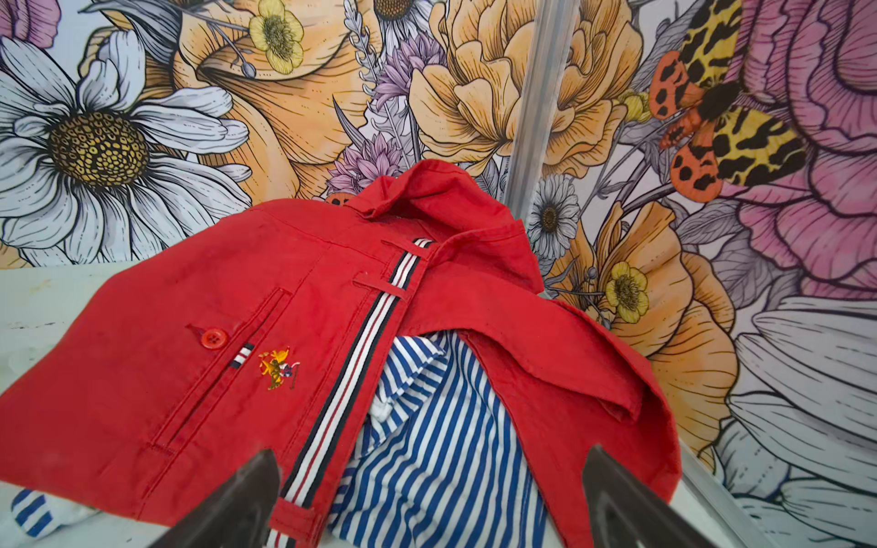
* **fingertips → the red garment at (138, 415):** 18.7 cm
* **side offset from the fingertips to the blue-and-white striped garment at (436, 484):** Right: 0.6 cm
* **the blue-and-white striped garment at (436, 484) forward distance from tips along the gripper's axis:** 6.1 cm
* **the blue-and-white striped garment at (436, 484) up/down from approach axis (gripper frame):** Down: 10.6 cm
